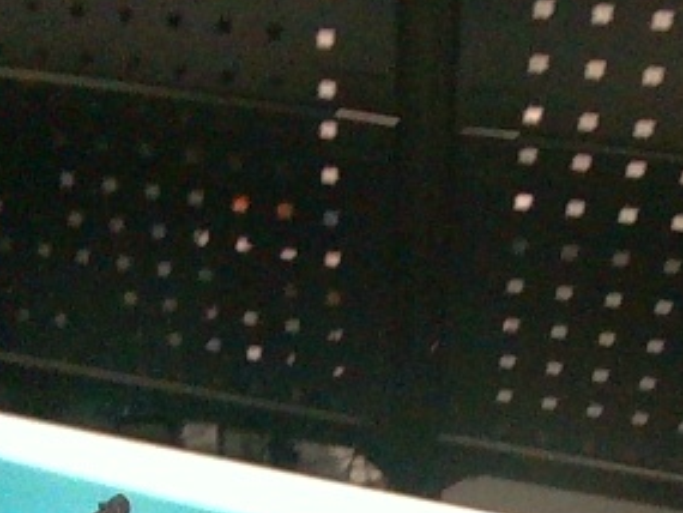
Checking: how far is the spot at pixel (614,269) from my camera right now? -> 0.694 meters
The spot at pixel (70,284) further away than the spot at pixel (192,61)? -> yes
Any idea how far the spot at pixel (612,334) is from the spot at pixel (346,92)? -> 0.271 meters
How far is the spot at pixel (612,360) from where the picture was taken? -> 0.736 meters
Estimate the camera's range to the spot at pixel (346,92). -> 0.685 meters
